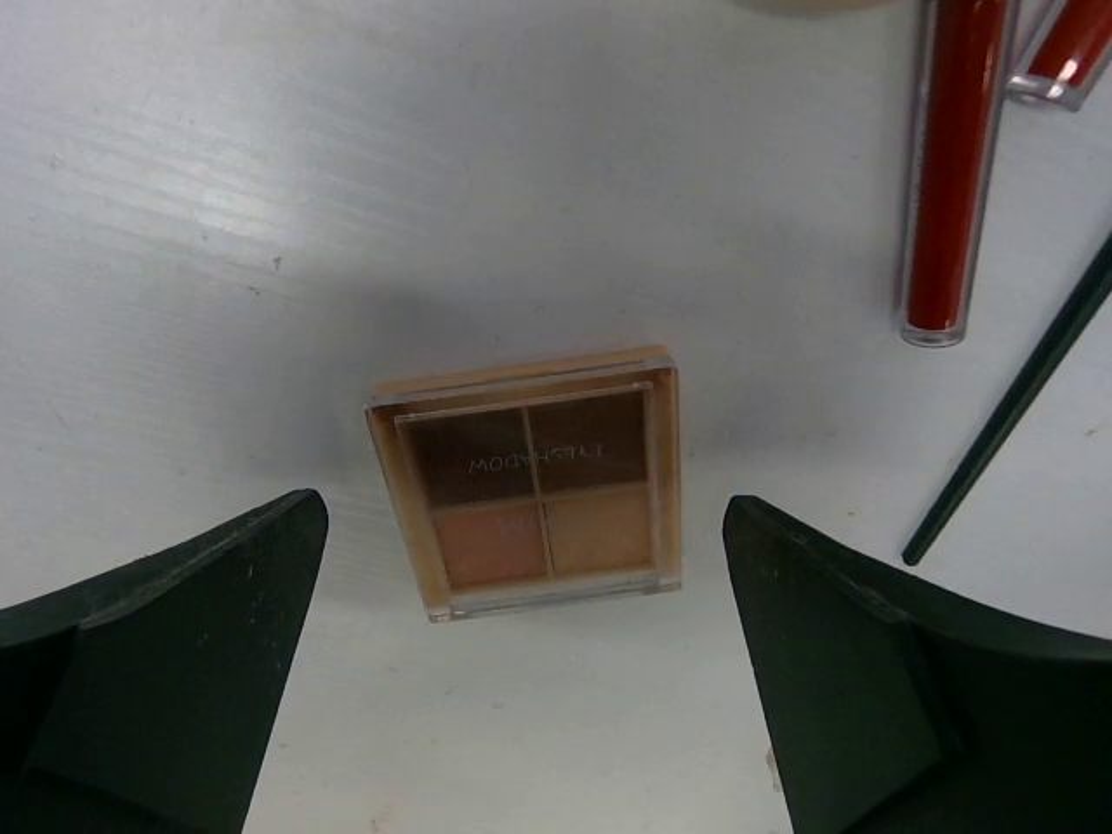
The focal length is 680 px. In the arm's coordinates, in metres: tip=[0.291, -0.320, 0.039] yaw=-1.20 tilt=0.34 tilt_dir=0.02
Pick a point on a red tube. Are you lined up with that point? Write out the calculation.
Red tube: pixel (966, 44)
Going straight down, the gripper lands at: (519, 471)
Gap right in the picture ≈ 0.079 m
Gap up in the picture ≈ 0.087 m
Picture right, in the arm's axes = (cos(yaw), sin(yaw)) = (cos(-1.20), sin(-1.20)) = (0.362, -0.932)
Picture up, in the arm's axes = (-sin(yaw), cos(yaw)) = (0.932, 0.362)
Move = gap right * picture right + gap up * picture up = 0.079 * (0.362, -0.932) + 0.087 * (0.932, 0.362) = (0.110, -0.042) m
New position = tip + move = (0.291, -0.320) + (0.110, -0.042) = (0.401, -0.362) m
Length of the move = sqrt(0.110^2 + (-0.042)^2) = 0.118 m
Lined up (within 0.02 m)? 0.118 >= 0.02, so no
